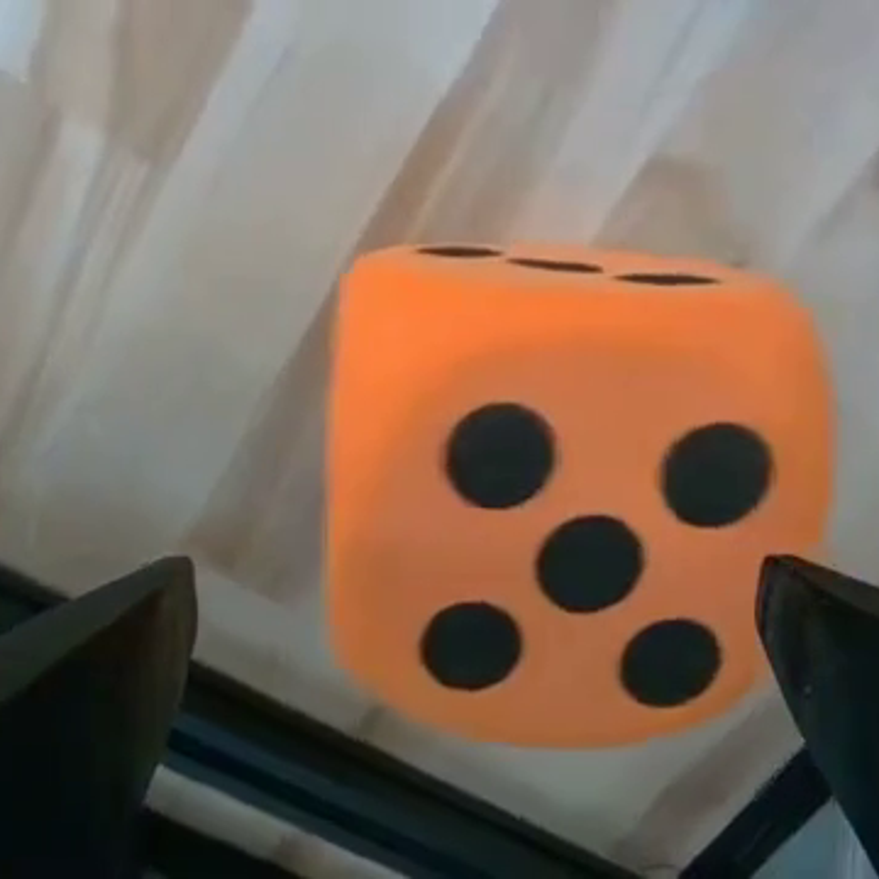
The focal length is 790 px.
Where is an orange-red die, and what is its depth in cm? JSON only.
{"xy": [579, 411], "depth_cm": 11.3}
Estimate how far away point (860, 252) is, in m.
0.18
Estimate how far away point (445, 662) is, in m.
0.13
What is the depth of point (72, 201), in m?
0.18
